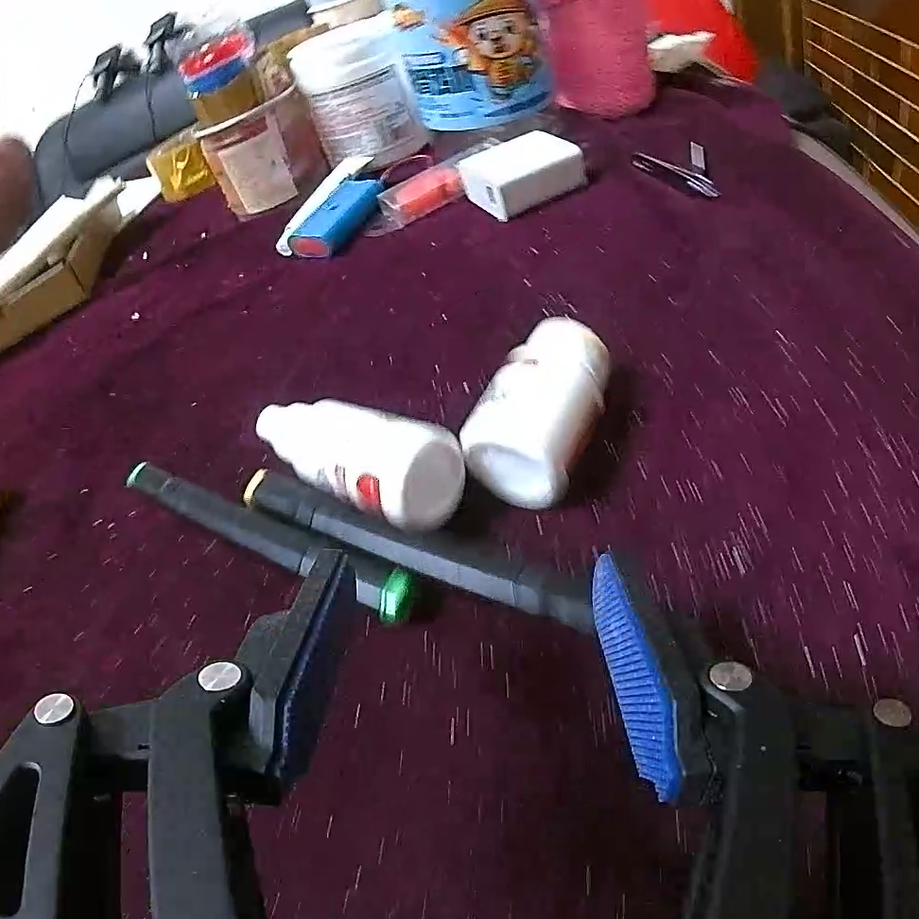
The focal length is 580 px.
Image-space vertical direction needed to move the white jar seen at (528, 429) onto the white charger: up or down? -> Up
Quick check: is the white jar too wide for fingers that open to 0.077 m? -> No
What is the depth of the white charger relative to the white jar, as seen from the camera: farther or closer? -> Farther
